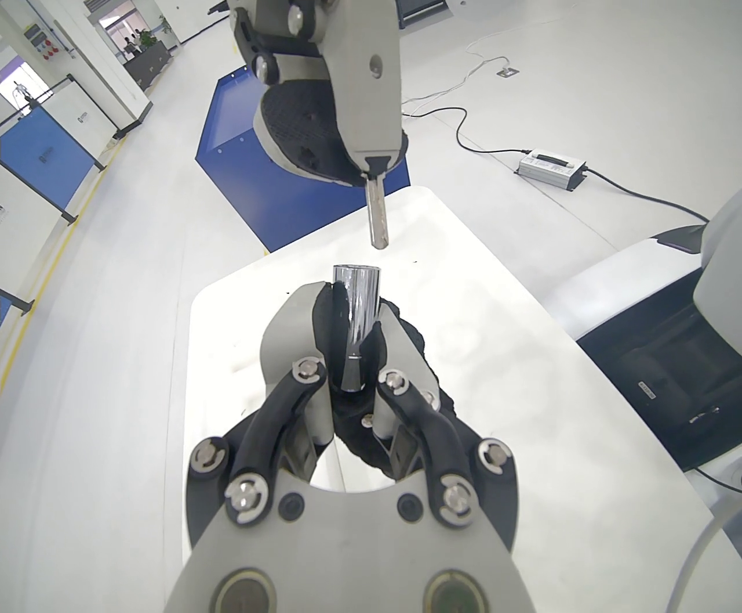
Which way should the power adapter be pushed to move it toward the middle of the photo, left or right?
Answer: left
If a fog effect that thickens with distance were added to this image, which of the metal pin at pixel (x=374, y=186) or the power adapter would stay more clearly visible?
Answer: the metal pin
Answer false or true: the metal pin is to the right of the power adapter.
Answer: false
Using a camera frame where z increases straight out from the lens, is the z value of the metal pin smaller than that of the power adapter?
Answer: yes
